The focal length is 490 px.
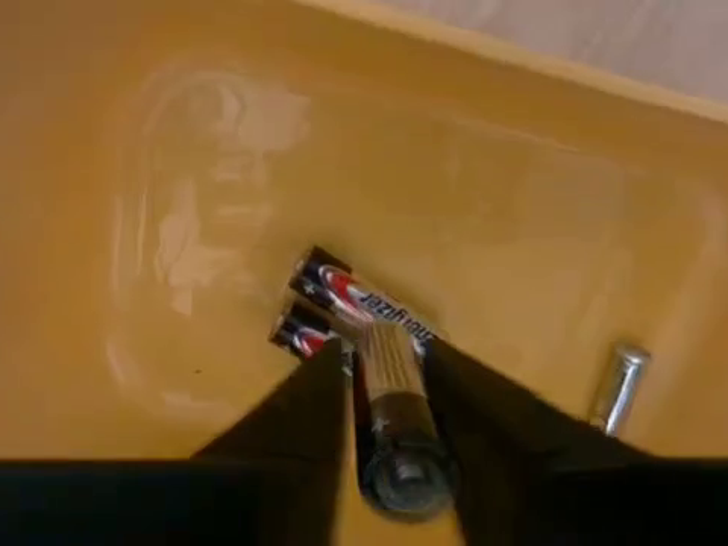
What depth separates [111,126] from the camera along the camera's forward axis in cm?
13.0

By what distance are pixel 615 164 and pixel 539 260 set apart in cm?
3.3

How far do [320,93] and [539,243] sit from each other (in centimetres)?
7.7

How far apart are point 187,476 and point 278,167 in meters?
0.11

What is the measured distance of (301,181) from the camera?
0.455ft

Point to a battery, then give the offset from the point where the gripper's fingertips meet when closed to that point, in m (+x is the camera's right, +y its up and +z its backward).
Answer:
[384,398], offset (-0.001, 0.000, 0.028)

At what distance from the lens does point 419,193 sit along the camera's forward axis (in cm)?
14.1

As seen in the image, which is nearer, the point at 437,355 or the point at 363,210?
the point at 437,355

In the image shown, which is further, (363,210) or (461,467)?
(363,210)

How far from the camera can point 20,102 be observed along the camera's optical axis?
127 mm

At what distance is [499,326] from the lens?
15.7 cm

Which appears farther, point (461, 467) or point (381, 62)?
point (381, 62)

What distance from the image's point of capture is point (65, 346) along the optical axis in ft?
0.49

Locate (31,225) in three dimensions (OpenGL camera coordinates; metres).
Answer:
(-0.098, 0.014, -0.139)

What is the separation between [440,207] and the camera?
143mm

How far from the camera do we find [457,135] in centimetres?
13.6

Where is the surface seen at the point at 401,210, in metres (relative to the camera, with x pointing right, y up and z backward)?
(0.010, 0.018, -0.143)
